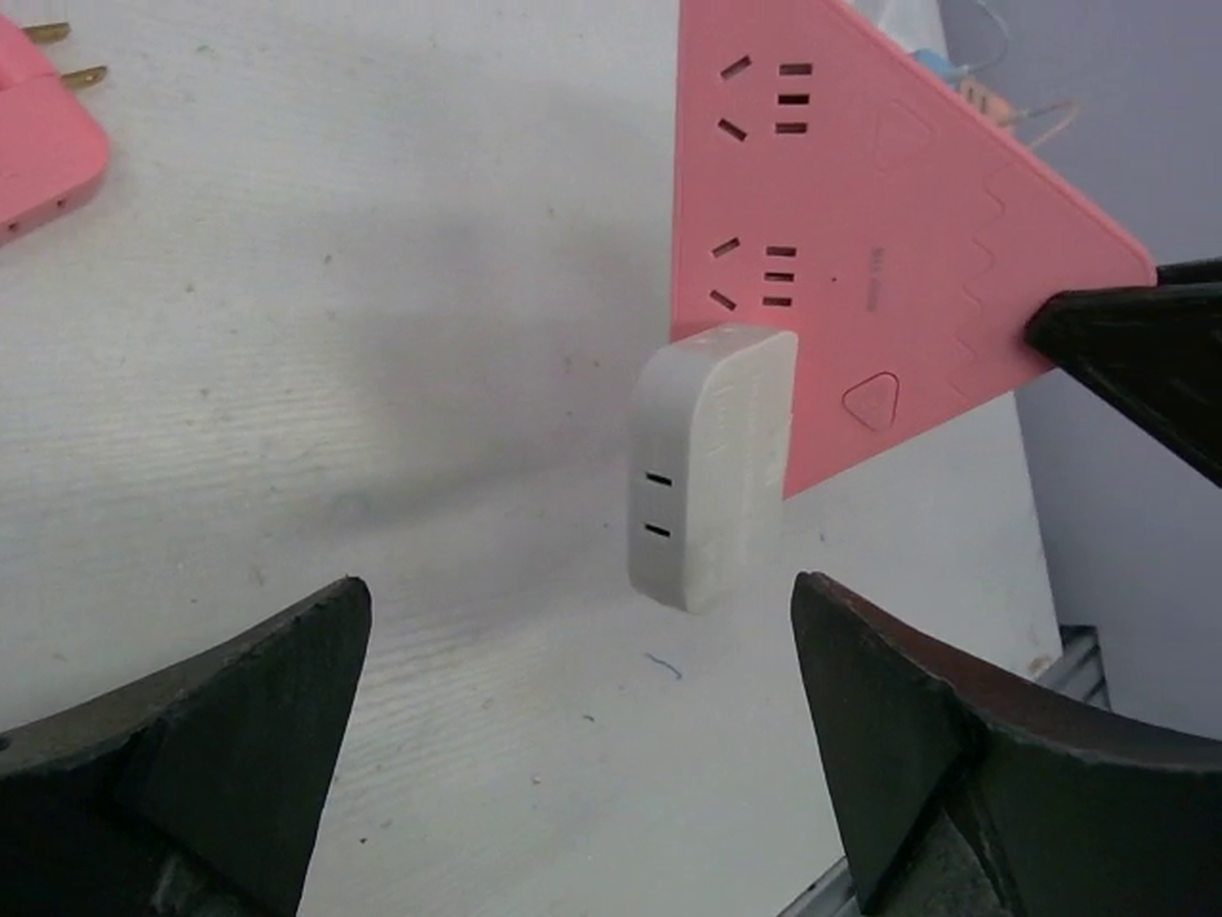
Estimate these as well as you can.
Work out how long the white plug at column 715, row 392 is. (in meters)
0.067 m
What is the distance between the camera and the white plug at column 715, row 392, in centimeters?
15.8 cm
